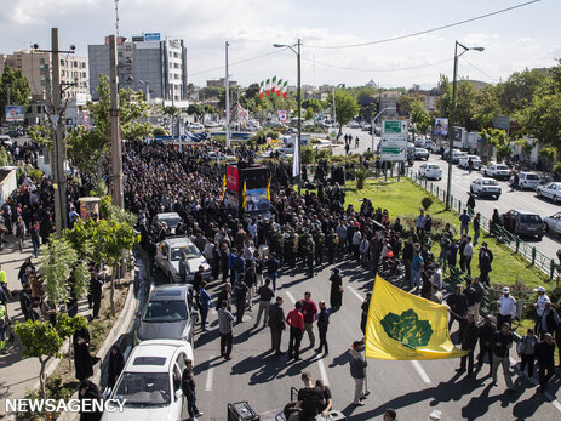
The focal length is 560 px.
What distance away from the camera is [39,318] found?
12680 millimetres

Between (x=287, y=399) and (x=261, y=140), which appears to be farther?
(x=261, y=140)

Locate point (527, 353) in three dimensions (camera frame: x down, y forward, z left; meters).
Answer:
(3.11, 12.16, -5.37)

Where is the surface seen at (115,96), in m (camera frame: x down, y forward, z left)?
(-3.86, 18.81, 5.59)

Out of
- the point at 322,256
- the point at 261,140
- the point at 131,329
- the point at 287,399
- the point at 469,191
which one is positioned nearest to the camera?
the point at 287,399

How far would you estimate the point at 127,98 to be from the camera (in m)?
32.4

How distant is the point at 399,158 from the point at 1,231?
2777cm

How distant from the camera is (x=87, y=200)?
2066 cm

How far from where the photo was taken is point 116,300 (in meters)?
17.7

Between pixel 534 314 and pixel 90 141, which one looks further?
pixel 90 141

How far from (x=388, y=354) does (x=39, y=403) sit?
6.83 meters

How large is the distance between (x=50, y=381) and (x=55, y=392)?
2.01 feet

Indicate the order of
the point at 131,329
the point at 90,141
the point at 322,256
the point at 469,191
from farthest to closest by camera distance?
the point at 469,191 → the point at 90,141 → the point at 322,256 → the point at 131,329

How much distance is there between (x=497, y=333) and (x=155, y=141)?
50.5 m

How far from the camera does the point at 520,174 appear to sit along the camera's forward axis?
137ft

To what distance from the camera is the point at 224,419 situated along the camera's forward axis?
10701mm

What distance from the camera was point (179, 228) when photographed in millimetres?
22866

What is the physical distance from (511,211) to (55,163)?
20.2 meters

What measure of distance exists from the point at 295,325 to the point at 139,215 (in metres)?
13.1

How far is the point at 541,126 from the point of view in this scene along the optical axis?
49.5 meters

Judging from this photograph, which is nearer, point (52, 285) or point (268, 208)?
point (52, 285)

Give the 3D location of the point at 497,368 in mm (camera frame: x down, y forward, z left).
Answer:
(3444, 12211, -4740)

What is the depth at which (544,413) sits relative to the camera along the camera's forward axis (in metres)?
11.0
